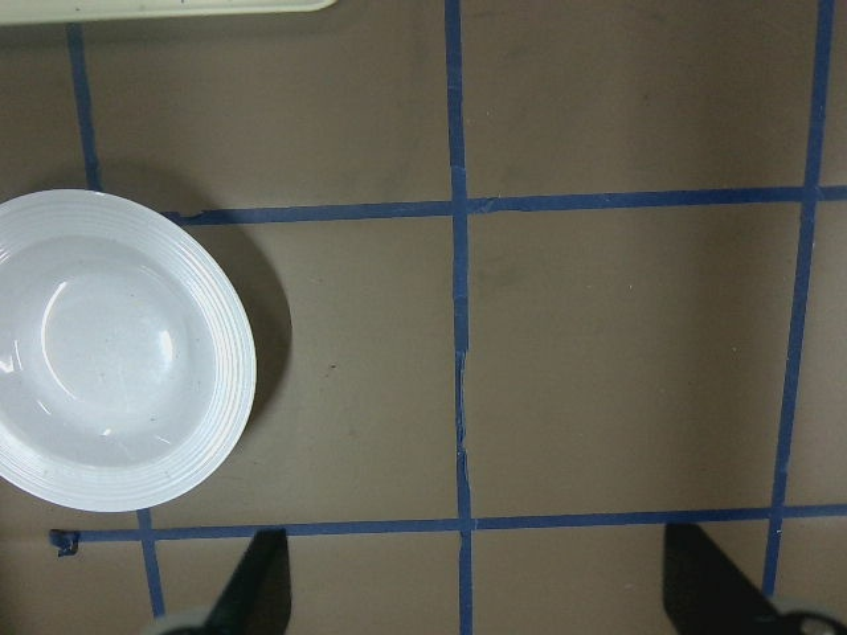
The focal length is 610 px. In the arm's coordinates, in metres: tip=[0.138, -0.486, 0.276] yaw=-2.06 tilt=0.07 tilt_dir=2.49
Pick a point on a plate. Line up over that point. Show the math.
Plate: pixel (111, 351)
Where the gripper would land: (449, 334)
Error right in the picture ≈ -0.239 m
Error up in the picture ≈ -0.007 m
Picture right, in the arm's axes = (cos(yaw), sin(yaw)) = (cos(-2.06), sin(-2.06)) = (-0.470, -0.883)
Picture up, in the arm's axes = (-sin(yaw), cos(yaw)) = (0.883, -0.470)
Move = error right · picture right + error up · picture up = -0.239 · (-0.470, -0.883) + (-0.007) · (0.883, -0.470) = (0.106, 0.214) m
Target = tip + move = (0.138, -0.486) + (0.106, 0.214) = (0.244, -0.272) m
Length of the move = √(0.106² + 0.214²) = 0.239 m
Already lined up (within 0.02 m)? 0.239 ≥ 0.02, so no
